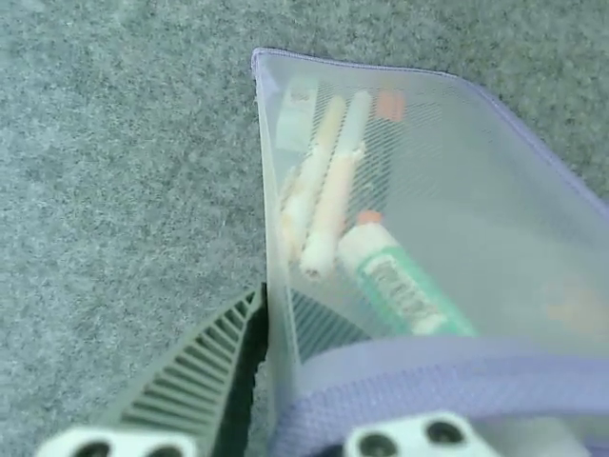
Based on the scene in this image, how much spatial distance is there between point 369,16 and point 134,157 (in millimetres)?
152

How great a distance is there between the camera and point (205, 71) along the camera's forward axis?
23.4cm

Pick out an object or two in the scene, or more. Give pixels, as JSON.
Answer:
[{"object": "green-labelled stick", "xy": [400, 285]}]

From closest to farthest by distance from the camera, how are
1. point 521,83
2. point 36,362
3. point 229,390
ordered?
point 229,390 → point 36,362 → point 521,83

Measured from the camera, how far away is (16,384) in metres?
0.240

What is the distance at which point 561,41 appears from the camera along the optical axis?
0.263 metres

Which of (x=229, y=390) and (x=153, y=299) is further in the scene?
(x=153, y=299)

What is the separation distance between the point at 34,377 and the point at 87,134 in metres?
0.138

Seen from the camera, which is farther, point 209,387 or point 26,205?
point 26,205

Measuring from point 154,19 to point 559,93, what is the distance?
9.48 inches

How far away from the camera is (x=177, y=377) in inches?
3.55

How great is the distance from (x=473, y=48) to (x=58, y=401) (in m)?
0.315

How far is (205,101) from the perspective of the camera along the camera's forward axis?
23.6cm

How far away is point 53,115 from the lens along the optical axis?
22.5 cm

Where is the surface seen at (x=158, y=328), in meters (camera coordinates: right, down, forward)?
(-0.084, 0.058, 0.248)

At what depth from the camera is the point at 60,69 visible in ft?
0.731

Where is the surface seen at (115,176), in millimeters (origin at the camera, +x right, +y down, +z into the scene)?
(-102, -28, 234)

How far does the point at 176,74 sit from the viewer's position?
23.2 centimetres
